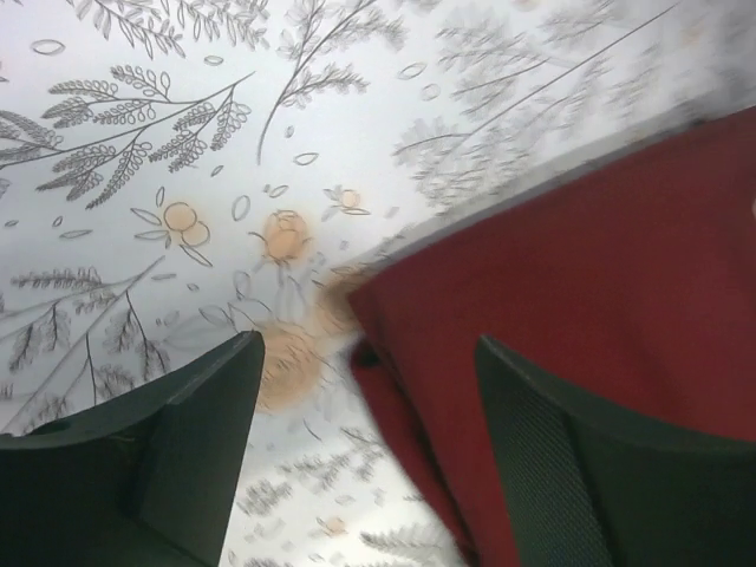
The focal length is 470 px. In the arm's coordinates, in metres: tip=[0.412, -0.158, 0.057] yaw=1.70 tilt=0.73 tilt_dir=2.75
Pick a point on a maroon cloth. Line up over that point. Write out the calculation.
Maroon cloth: pixel (616, 278)
Spot straight below the gripper: (318, 303)
Gap right in the picture ≈ 0.155 m
Gap up in the picture ≈ 0.000 m
Picture right, in the arm's axes = (cos(yaw), sin(yaw)) = (cos(1.70), sin(1.70)) = (-0.129, 0.992)
Picture up, in the arm's axes = (-sin(yaw), cos(yaw)) = (-0.992, -0.129)
Move = gap right · picture right + gap up · picture up = 0.155 · (-0.129, 0.992) + 0.000 · (-0.992, -0.129) = (-0.020, 0.154) m
New position = tip + move = (0.412, -0.158) + (-0.020, 0.154) = (0.392, -0.004) m
Length of the move = √((-0.020)² + 0.154²) = 0.155 m
Lined up to begin with (within 0.02 m)? 0.155 ≥ 0.02, so no
